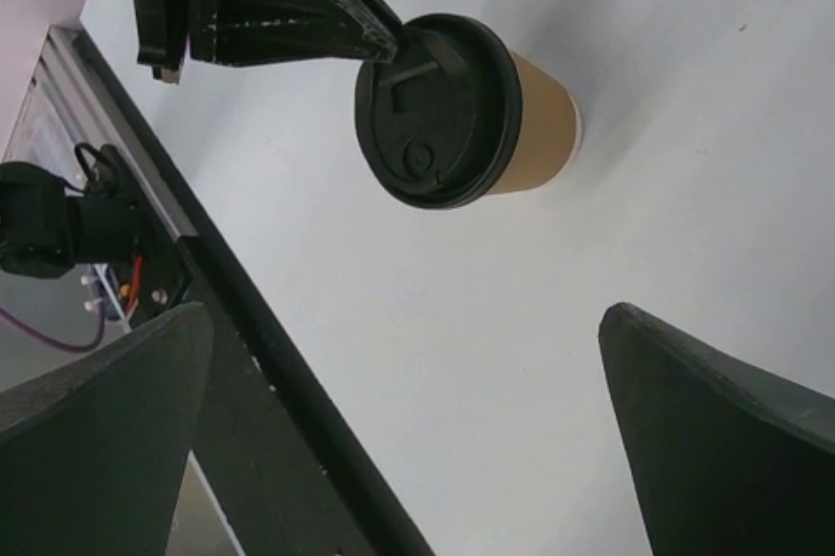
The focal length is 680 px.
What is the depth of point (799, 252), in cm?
29.9
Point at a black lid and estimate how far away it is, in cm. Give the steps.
Location: (439, 112)
Edge pixels: (439, 16), (439, 207)
Size in pixels = 207 − 16 = 191 px
True size ≈ 8.5 cm
Depth = focal length × true size / size in pixels = 680 × 8.5 / 191 = 30.3 cm
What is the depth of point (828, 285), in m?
0.29
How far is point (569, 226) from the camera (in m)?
0.37
